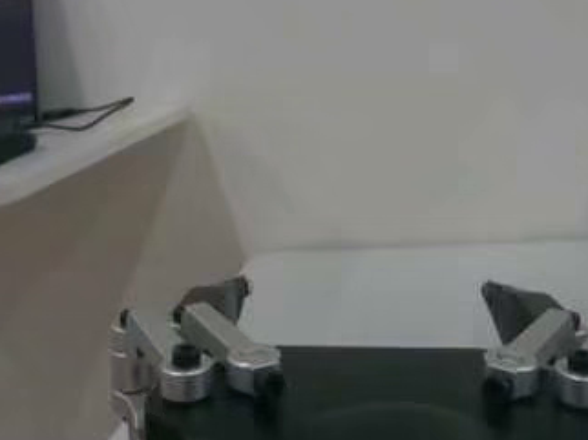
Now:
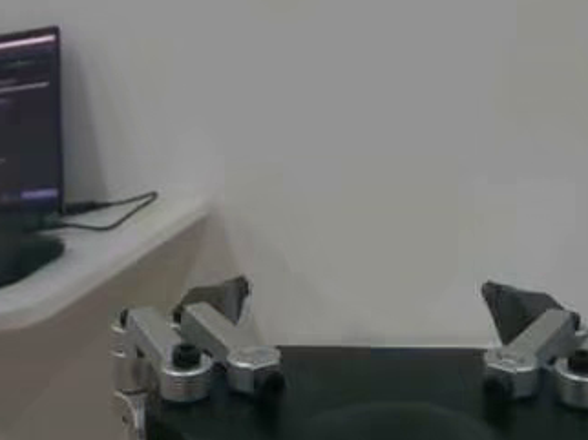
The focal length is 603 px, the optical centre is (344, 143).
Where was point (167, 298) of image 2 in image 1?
[147, 205]
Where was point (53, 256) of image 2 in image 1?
[25, 149]
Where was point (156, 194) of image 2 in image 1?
[132, 99]
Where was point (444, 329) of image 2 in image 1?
[423, 234]
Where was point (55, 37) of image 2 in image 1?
out of view
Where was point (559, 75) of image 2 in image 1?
out of view
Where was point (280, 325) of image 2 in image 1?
[258, 235]
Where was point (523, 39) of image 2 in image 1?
out of view
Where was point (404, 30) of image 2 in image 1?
out of view
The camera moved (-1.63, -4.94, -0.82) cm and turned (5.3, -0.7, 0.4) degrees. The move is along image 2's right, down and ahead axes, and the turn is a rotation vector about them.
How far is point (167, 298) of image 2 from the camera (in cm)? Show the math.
Same point in image 1: (147, 205)
Lens distortion: small
With the camera's turn undone = (147, 205) rotated by (-5.3, 0.7, -0.4) degrees = (153, 263)
Parallax in y = 263 − 298 = -35 px
Pixels from centre = 263 − 143 = 120 px
Depth = (focal length × move down − pixels from centre × move ahead) / parallax = (603 × (-4.94) − 120 × (-0.82)) / (-35) = (-2978.82 − (-98.4)) / (-35) = -2880.42 / (-35) = 82.3 cm
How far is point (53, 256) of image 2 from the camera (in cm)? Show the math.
Same point in image 1: (25, 149)
Lens distortion: small
With the camera's turn undone = (25, 149) rotated by (-5.3, 0.7, -0.4) degrees = (33, 207)
Parallax in y = 207 − 256 = -49 px
Pixels from centre = 207 − 143 = 64 px
Depth = (focal length × move down − pixels from centre × move ahead) / parallax = (603 × (-4.94) − 64 × (-0.82)) / (-49) = (-2978.82 − (-52.48)) / (-49) = -2926.34 / (-49) = 59.7 cm
